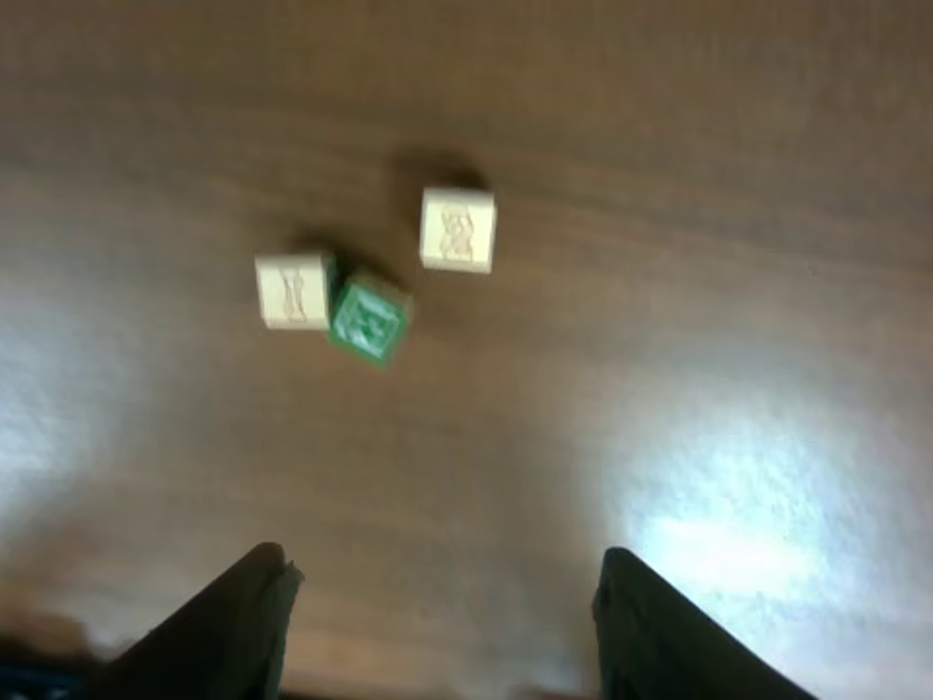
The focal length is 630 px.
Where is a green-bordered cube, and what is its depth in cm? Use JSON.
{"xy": [374, 308], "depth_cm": 28.6}
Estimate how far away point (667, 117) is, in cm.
28.0
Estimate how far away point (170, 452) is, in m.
0.355
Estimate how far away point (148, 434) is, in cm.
35.2
